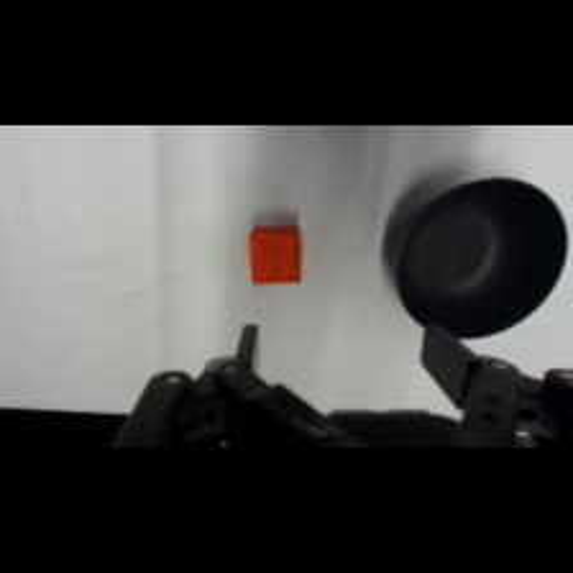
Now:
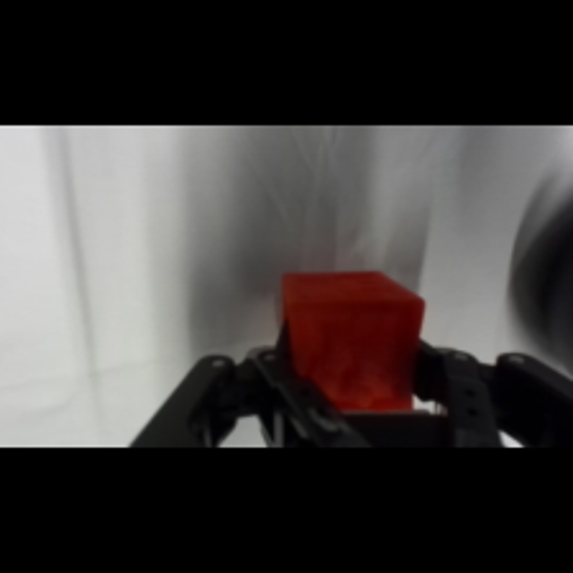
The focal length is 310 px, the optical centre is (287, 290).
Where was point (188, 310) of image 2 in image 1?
[214, 246]
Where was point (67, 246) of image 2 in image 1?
[158, 208]
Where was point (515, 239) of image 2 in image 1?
[386, 223]
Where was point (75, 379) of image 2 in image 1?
[155, 276]
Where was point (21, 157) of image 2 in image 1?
[142, 164]
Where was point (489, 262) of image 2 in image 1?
[372, 234]
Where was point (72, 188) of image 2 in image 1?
[164, 180]
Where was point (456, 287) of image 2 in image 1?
[354, 246]
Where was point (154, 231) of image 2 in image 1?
[201, 204]
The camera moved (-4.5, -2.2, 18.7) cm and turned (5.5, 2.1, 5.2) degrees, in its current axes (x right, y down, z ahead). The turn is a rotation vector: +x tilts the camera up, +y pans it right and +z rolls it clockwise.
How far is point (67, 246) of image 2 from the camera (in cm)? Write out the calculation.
Match in image 1: (158, 208)
Lens distortion: small
With the camera's turn undone = (158, 208) rotated by (-5.5, -2.1, -5.2) degrees = (141, 250)
Shift in x = 141 - 67 = 74 px
Pixels from centre = 141 - 287 = -146 px
Depth = (focal length * move right - pixels from centre * move ahead) / shift = (310 * (-4.5) - (-146) * 18.7) / 74 = (-1395 - (-2730.2)) / 74 = 1335.2 / 74 = 18.0 cm
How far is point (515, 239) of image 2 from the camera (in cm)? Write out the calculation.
Match in image 1: (386, 223)
Lens distortion: small
With the camera's turn undone = (386, 223) rotated by (-5.5, -2.1, -5.2) degrees = (367, 246)
Shift in x = 367 - 515 = -148 px
Pixels from centre = 367 - 287 = 80 px
Depth = (focal length * move right - pixels from centre * move ahead) / shift = (310 * (-4.5) - 80 * 18.7) / (-148) = (-1395 - 1496) / (-148) = -2891 / (-148) = 19.5 cm
